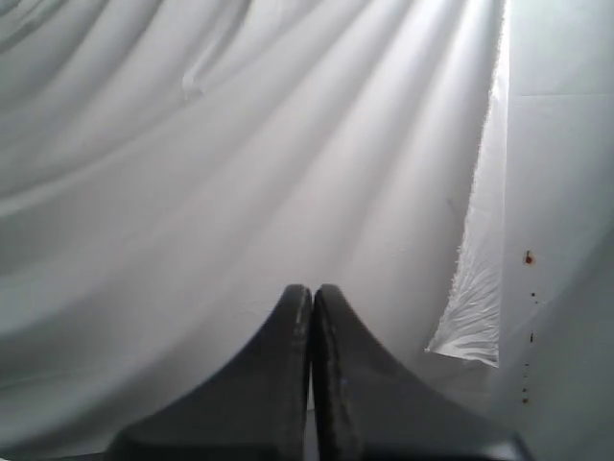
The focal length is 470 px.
### Straight-line distance, the pale draped cloth at 192,144 to the point at 544,302 in centimeters? A rough figure will do.
67

### From where this photo was taken, how far away is the point at 544,302 in centimeters? A rough figure will do.
80

### Measure the point at 554,20 to the point at 293,248, straight line. In centimeters, please. A rough figure will do.
57

### Checking: how far is the pale draped cloth at 192,144 from my camera right now in centimeters? A rough figure will do.
86

### How far apart, point to point, are the point at 572,189 and the point at 141,196 in centimeters? A rough figure will do.
74

### What's the distance from my viewpoint to the point at 519,433 in centimeters? A rough figure will do.
84

### How far away does the point at 293,248 sit from the point where this was shot in centimeters? A rough figure will do.
87

### Let me know the depth of the point at 478,274. In centimeters, please. A rough figure will do.
81

